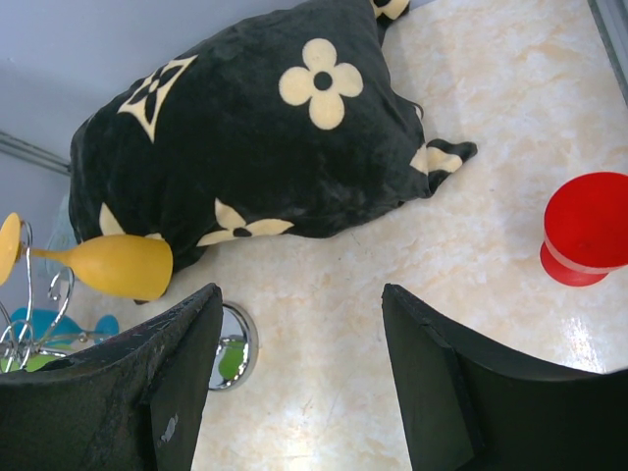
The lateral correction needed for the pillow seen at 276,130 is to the left.
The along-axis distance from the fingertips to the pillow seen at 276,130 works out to 32.3 cm.
